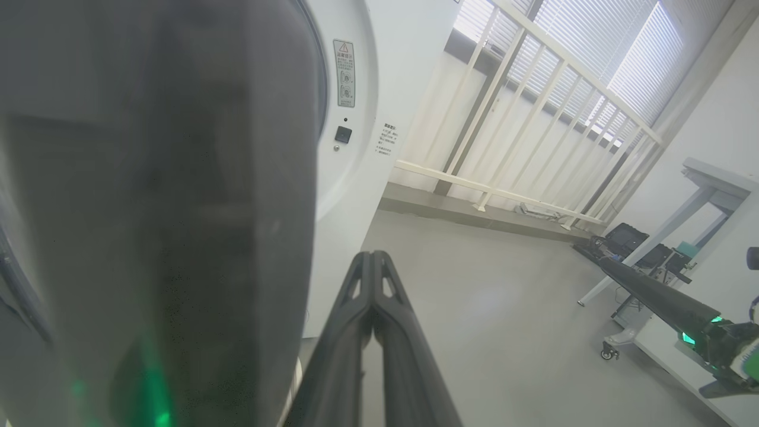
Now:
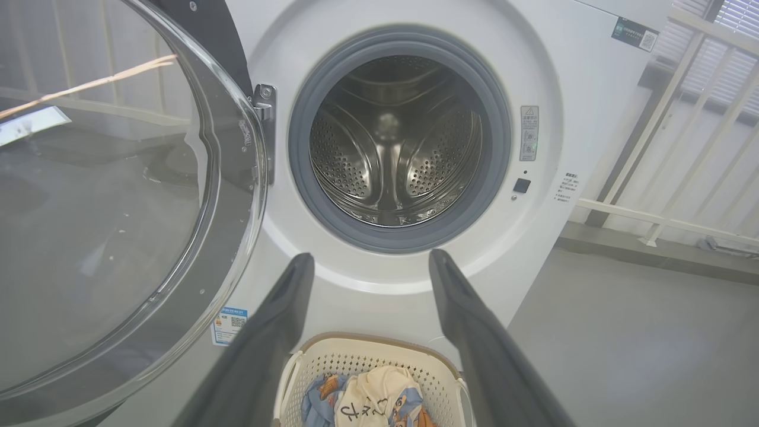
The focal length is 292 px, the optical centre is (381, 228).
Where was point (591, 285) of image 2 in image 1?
[434, 244]
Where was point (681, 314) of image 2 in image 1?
[498, 264]
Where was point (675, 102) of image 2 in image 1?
[502, 89]
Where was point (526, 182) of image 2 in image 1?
[348, 132]
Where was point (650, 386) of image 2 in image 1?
[472, 324]
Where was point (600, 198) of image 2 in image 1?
[444, 169]
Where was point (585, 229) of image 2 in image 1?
[433, 197]
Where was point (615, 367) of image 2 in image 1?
[446, 312]
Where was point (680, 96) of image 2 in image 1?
[506, 83]
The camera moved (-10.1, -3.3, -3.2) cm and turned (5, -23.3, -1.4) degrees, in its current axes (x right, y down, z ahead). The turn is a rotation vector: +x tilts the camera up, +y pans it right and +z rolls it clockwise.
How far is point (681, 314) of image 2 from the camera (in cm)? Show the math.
Match in image 1: (498, 264)
Lens distortion: too large to triangulate
Depth by eye ≈ 112.2 cm
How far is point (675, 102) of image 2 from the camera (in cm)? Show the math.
Match in image 1: (502, 89)
Lens distortion: too large to triangulate
Depth by eye ≈ 125.0 cm
